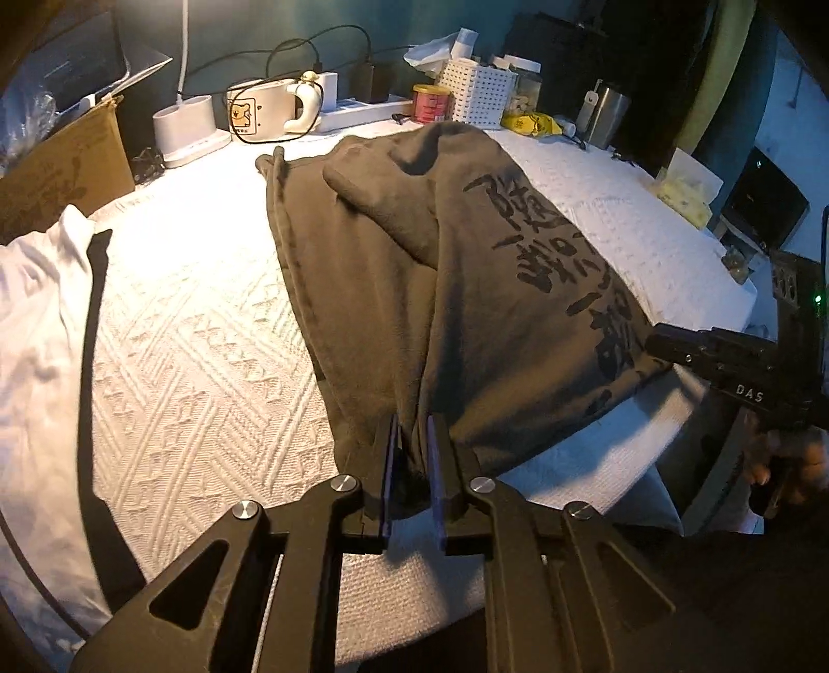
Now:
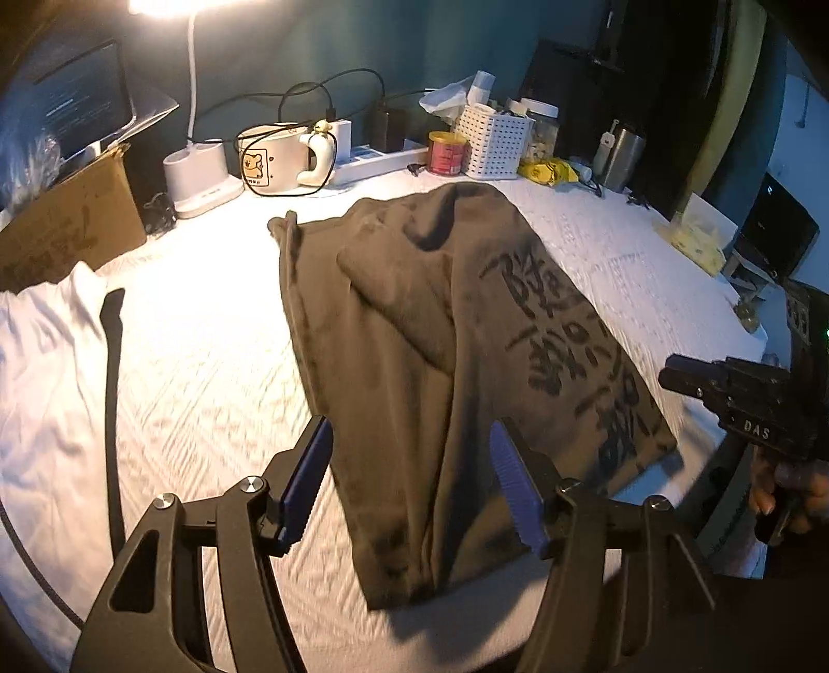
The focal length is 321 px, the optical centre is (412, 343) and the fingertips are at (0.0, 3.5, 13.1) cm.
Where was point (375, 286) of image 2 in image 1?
[360, 192]
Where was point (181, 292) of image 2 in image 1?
[169, 224]
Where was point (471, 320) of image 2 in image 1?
[455, 220]
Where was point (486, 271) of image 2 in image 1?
[470, 186]
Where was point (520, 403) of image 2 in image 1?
[510, 293]
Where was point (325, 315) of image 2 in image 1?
[310, 226]
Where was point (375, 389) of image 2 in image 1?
[360, 280]
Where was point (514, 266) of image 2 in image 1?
[498, 187]
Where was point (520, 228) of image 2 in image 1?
[504, 159]
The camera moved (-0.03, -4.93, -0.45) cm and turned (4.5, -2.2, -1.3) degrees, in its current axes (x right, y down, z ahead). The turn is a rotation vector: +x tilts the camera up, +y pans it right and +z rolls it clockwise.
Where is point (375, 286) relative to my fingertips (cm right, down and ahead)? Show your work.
In image 1: (360, 192)
Lens distortion: too large to triangulate
Depth by eye ≈ 22.6 cm
Right of the camera = (x - centre x) × depth / focal length = (375 - 412) × 22.6 / 321 = -2.6 cm
Down from the camera = (y - centre y) × depth / focal length = (286 - 343) × 22.6 / 321 = -4.0 cm
From the fingertips = (right, down, depth) - fingertips = (-2.6, -4.0, 22.6) - (0.0, 3.5, 13.1) = (-2.6, -7.5, 9.5) cm
Between the fingers? no
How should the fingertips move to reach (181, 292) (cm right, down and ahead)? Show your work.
In image 1: (169, 224)
Lens distortion: too large to triangulate
Depth by eye ≈ 23.1 cm
Right of the camera ≈ -20.8 cm
Down from the camera ≈ -4.5 cm
From the fingertips = (right, down, depth) - fingertips = (-20.8, -4.5, 23.1) - (0.0, 3.5, 13.1) = (-20.8, -8.0, 10.0) cm
Between the fingers? no
